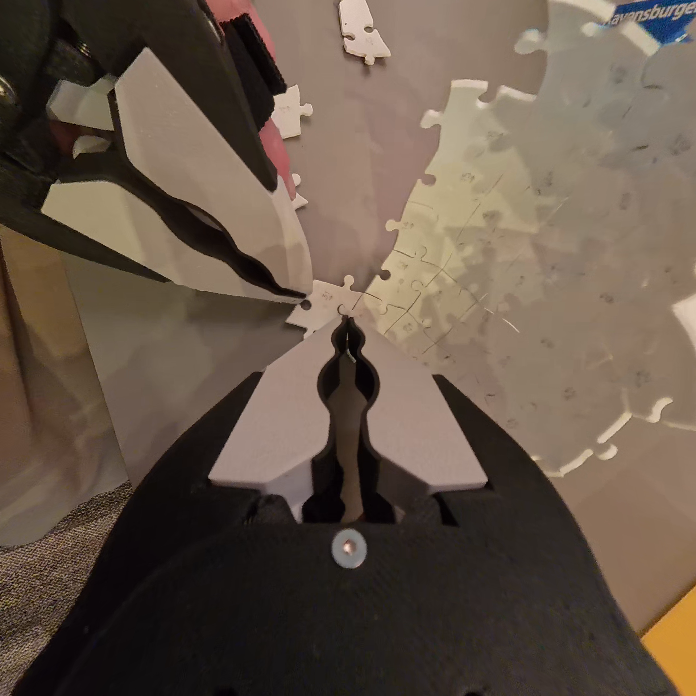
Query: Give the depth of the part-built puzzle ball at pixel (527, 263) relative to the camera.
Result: That's 112 mm.
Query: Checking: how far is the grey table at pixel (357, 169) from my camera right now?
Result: Roughly 164 mm from the viewpoint.
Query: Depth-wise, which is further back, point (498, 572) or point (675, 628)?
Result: The more distant is point (675, 628).
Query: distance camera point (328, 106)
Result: 164 mm from the camera.
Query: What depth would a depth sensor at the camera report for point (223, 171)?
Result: Estimated at 87 mm.
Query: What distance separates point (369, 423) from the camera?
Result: Somewhere near 78 mm.
